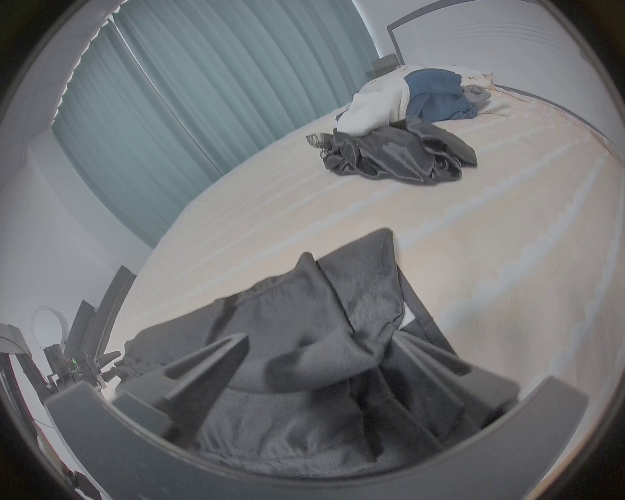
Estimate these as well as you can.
depth reading for the point at x=190, y=236 (meters) ... 0.50
camera range to the point at x=274, y=106 (meters) ... 1.08
depth reading for the point at x=359, y=305 (meters) ... 0.12
